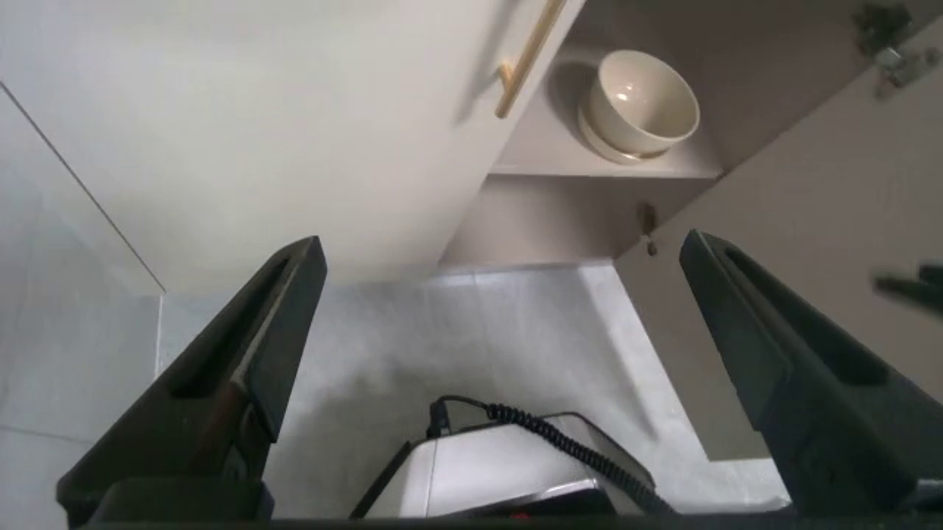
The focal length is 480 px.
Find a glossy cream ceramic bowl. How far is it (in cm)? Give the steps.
Location: (643, 109)
Opposite edges: (594, 83), (693, 132)
Apparent size = √((693 − 594)² + (132 − 83)²) = 110 px
Real size ≈ 13.8 cm
Depth = focal length × real size ÷ apparent size = 480 × 13.8 ÷ 110 = 60.2 cm
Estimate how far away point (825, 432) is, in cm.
7.8
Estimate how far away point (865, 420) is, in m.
0.072
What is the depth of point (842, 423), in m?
0.074
